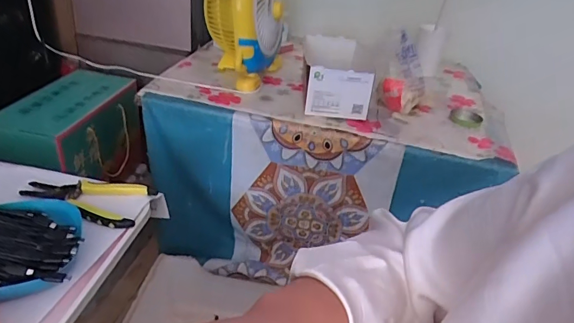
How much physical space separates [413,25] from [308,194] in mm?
531

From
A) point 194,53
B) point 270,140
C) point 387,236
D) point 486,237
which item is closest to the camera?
point 486,237

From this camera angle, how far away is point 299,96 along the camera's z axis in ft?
3.05

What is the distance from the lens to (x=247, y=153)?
0.84 m

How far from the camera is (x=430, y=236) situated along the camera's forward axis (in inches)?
13.09

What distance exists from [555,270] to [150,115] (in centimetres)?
73.6

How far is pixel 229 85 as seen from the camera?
2.934 feet

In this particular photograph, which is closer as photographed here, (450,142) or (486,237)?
(486,237)

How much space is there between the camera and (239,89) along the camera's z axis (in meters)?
0.89

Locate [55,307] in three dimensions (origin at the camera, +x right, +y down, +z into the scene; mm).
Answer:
(-218, 137, 409)

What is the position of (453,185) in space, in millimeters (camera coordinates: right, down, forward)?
(301, 44, 786)

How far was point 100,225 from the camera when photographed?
53.6 cm

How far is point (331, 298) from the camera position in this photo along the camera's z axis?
28.6cm

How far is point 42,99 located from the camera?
88.6 centimetres

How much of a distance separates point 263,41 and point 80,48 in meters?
0.49

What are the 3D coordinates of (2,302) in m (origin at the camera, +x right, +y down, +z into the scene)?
(-0.263, 0.130, 0.403)

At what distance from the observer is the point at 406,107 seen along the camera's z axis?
88.4 centimetres

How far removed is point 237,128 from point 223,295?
43.7 centimetres

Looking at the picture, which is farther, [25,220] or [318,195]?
[318,195]

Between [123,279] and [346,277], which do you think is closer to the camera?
[346,277]

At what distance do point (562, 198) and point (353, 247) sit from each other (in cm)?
14.6

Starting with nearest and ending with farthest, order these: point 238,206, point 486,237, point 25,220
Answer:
point 486,237 < point 25,220 < point 238,206

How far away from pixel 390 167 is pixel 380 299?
1.719 ft
